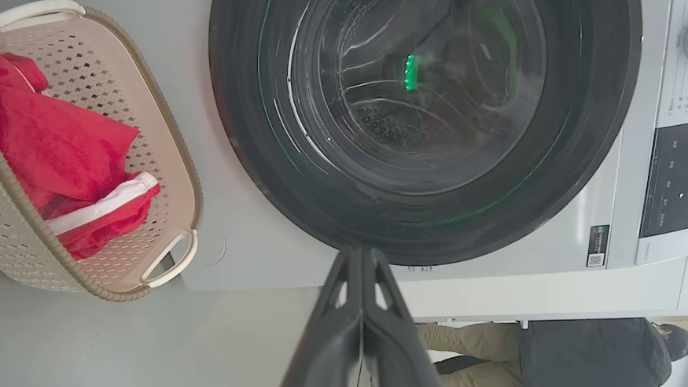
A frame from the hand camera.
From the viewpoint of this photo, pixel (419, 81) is 47.4 cm away.
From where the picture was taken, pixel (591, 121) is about 40.2 cm away.
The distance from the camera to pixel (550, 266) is 50.9 cm.
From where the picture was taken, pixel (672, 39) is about 39.2 cm away.
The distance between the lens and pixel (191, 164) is 51.3 cm.
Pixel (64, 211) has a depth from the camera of 37.6 cm.
